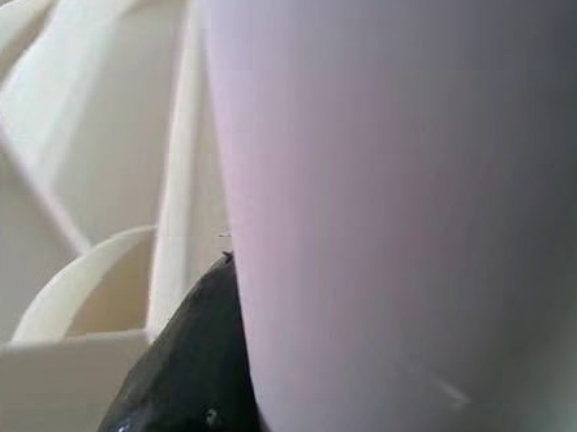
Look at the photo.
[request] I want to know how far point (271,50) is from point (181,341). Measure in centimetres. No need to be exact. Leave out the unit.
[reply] 4
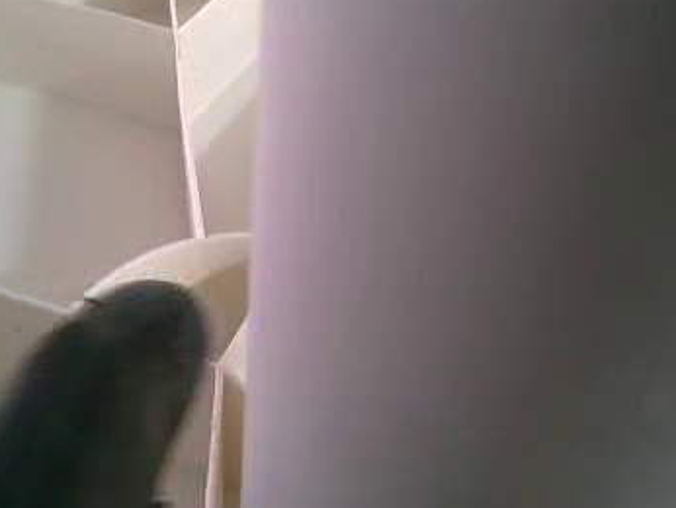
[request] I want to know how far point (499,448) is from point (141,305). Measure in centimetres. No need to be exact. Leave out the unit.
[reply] 4
